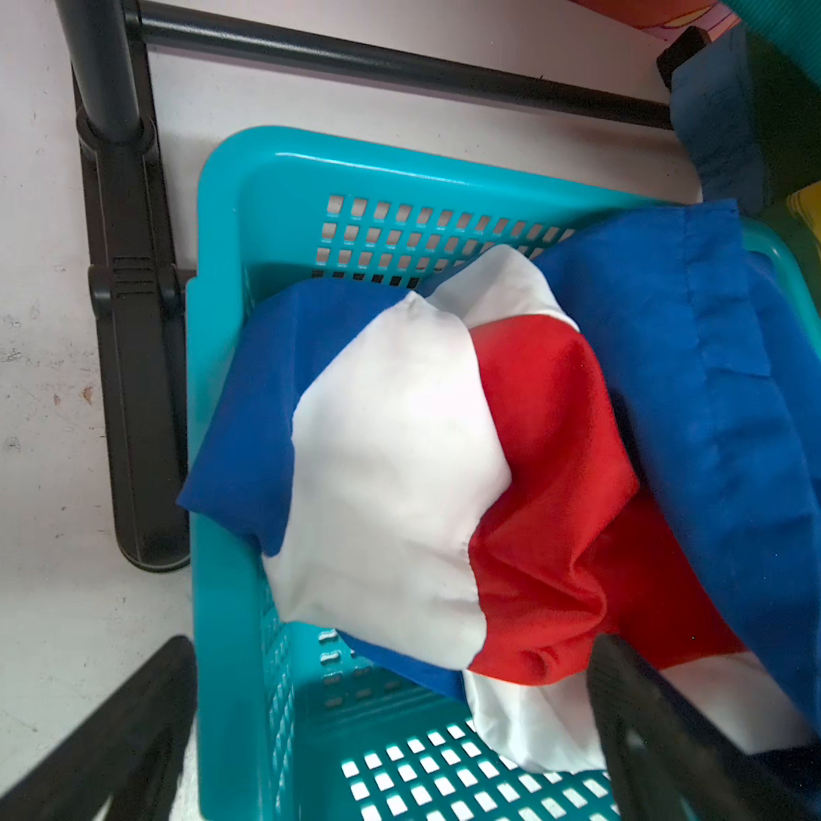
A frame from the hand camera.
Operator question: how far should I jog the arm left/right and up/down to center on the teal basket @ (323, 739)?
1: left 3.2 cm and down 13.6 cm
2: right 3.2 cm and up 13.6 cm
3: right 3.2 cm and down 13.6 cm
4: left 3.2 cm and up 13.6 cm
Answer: 1: left 3.2 cm and down 13.6 cm
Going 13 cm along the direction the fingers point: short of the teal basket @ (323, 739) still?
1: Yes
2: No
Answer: 2: No
